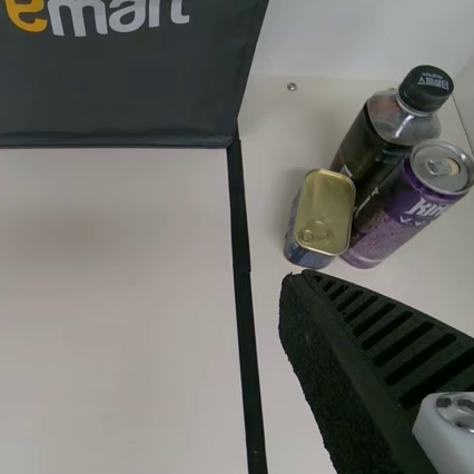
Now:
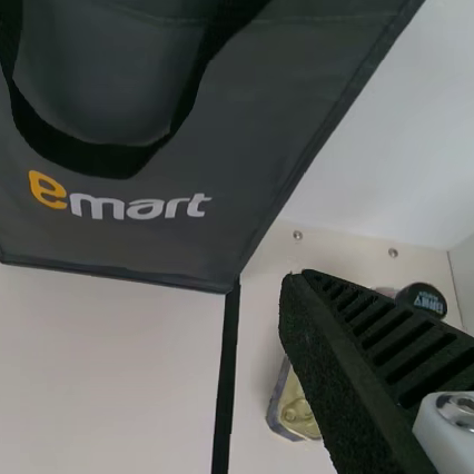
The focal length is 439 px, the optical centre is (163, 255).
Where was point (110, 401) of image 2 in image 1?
[125, 257]
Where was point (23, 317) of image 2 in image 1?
[25, 194]
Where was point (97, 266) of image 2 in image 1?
[91, 132]
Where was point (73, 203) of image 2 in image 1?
[53, 15]
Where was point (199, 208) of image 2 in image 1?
[183, 10]
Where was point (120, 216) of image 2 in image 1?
[103, 29]
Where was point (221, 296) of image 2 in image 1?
[222, 150]
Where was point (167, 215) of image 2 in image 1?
[151, 23]
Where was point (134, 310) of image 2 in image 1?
[135, 174]
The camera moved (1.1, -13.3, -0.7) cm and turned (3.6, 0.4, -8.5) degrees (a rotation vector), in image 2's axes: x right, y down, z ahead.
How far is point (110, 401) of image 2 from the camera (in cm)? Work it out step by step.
Same point in image 1: (125, 257)
Lens distortion: small
Corrected for the turn = (125, 257) rotated by (-3.6, -0.4, 8.5) degrees = (120, 279)
Shift in y = 279 - 401 = -122 px
Pixels from centre = 279 - 255 = 24 px
Depth = (focal length · move down - pixels from centre · move ahead) / shift = (439 · (-13.3) - 24 · (-0.7)) / (-122) = (-5838.7 - (-16.8)) / (-122) = -5821.9 / (-122) = 47.7 cm
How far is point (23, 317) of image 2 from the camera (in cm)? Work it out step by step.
Same point in image 1: (25, 194)
Lens distortion: small
Corrected for the turn = (25, 194) rotated by (-3.6, -0.4, 8.5) degrees = (31, 202)
Shift in y = 202 - 317 = -115 px
Pixels from centre = 202 - 255 = -53 px
Depth = (focal length · move down - pixels from centre · move ahead) / shift = (439 · (-13.3) - (-53) · (-0.7)) / (-115) = (-5838.7 - 37.1) / (-115) = -5875.8 / (-115) = 51.1 cm
